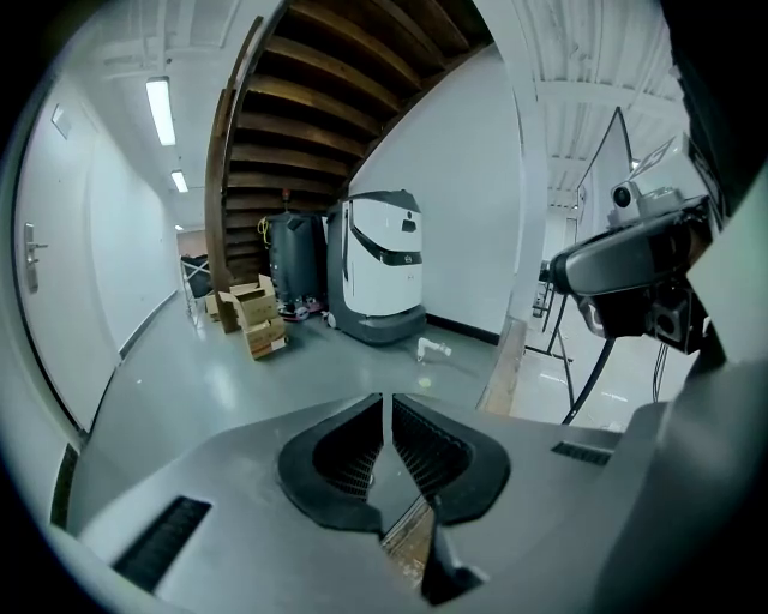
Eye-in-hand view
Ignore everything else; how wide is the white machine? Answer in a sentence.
The width across the white machine works out to 700 mm.
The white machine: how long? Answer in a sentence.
The estimate for the length of the white machine is 988 mm.
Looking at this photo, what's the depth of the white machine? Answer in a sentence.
From the viewpoint of this photo, the white machine is 1123 mm away.
